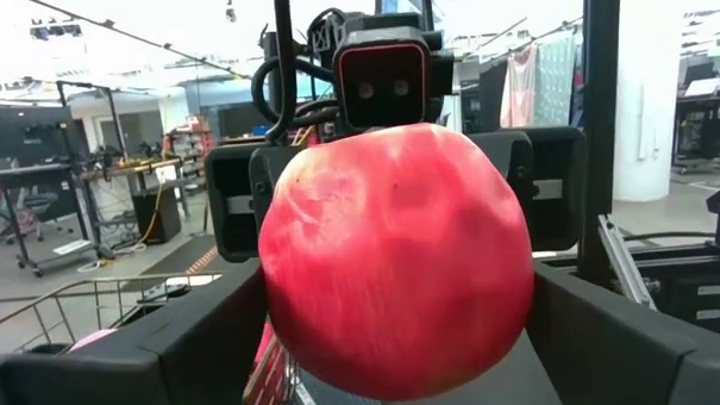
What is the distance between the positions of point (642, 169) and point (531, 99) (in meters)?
1.216

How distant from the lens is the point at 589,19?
1.678ft

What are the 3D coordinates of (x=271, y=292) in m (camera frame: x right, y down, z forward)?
(-0.022, 0.022, 0.095)

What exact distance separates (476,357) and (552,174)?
12.3 cm

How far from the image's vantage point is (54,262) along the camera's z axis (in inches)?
127.07

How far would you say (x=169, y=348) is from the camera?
0.197 ft

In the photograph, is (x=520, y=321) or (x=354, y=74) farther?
(x=354, y=74)

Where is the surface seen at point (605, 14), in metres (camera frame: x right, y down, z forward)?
(0.323, -0.247, 0.507)

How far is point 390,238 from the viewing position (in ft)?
0.274

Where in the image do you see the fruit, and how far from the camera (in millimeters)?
(399,259), 83 millimeters

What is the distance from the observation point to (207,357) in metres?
0.071

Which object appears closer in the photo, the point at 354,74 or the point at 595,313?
the point at 595,313

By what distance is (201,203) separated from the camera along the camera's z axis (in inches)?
184.78

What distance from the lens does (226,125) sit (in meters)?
4.846

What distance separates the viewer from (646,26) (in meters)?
3.252

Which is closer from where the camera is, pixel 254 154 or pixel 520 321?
pixel 520 321

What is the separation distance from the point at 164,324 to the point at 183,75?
17.622 ft

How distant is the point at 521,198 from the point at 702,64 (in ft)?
17.090
